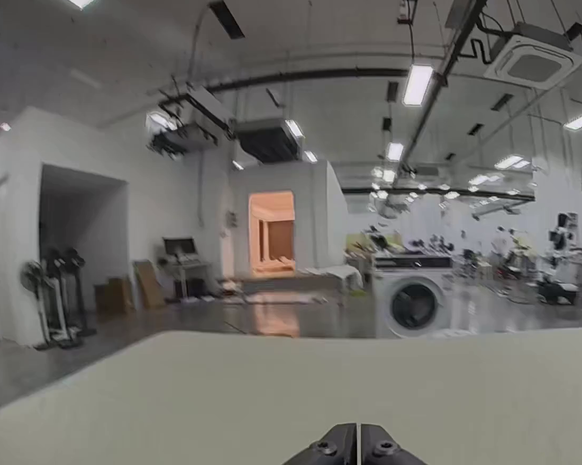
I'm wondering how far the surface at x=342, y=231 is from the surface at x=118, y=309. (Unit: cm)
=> 579 cm
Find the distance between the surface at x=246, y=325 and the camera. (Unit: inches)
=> 149 in
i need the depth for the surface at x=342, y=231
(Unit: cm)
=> 816 cm
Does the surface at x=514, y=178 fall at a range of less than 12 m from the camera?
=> yes
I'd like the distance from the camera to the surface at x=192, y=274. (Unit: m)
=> 6.59 m
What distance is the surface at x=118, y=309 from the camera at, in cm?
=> 488 cm
